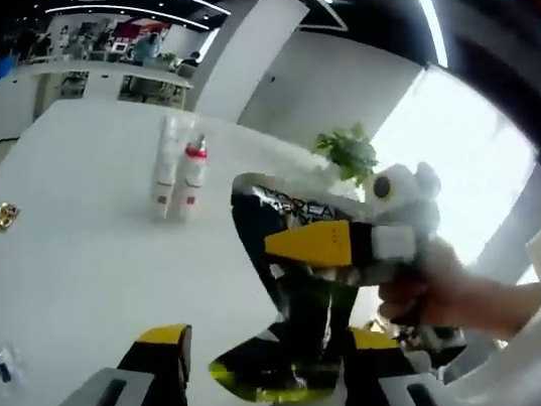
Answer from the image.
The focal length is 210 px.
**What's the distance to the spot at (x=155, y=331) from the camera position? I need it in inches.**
about 3.2 inches

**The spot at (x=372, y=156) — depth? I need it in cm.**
about 104.0 centimetres

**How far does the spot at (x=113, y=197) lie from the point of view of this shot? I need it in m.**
about 0.318 metres

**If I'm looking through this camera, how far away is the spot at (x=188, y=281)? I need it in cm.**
about 27.8 centimetres

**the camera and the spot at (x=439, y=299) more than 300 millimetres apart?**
no

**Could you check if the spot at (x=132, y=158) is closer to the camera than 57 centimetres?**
yes

